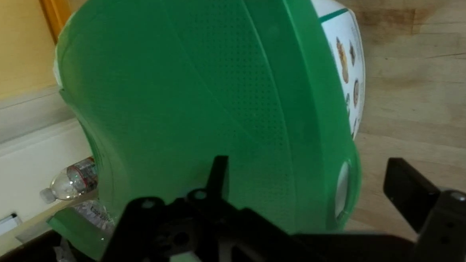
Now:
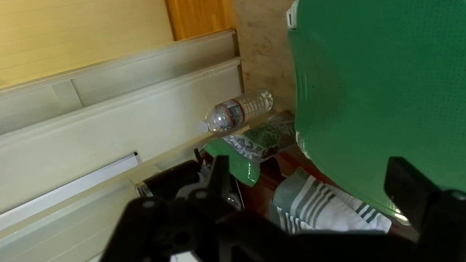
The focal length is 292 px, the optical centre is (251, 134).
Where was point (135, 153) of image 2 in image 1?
[13, 215]
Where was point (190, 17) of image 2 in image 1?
hidden
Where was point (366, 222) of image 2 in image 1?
out of view
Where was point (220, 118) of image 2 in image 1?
[72, 182]
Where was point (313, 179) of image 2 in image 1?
hidden
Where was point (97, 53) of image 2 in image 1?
out of view
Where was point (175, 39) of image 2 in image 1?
hidden
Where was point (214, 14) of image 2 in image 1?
hidden
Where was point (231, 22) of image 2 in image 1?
hidden
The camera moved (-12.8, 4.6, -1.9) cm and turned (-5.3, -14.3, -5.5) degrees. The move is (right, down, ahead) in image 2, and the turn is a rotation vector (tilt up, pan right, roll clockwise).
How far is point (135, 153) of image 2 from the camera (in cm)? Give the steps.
Same point in image 1: (13, 215)
Lens distortion: small
With the camera's turn undone = (13, 215) rotated by (5.3, 14.3, 5.5) degrees = (114, 161)
Shift in x = 114 - 135 = -21 px
Pixels from centre = 114 - 251 = -137 px
Depth = (focal length × move right - pixels from centre × move ahead) / shift = (292 × (-12.8) - (-137) × (-1.9)) / (-21) = (-3737.6 - 260.3) / (-21) = -3997.9 / (-21) = 190.4 cm
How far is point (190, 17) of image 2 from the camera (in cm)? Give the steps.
Same point in image 1: hidden, so can't triangulate
Depth by eye ≈ 259.2 cm
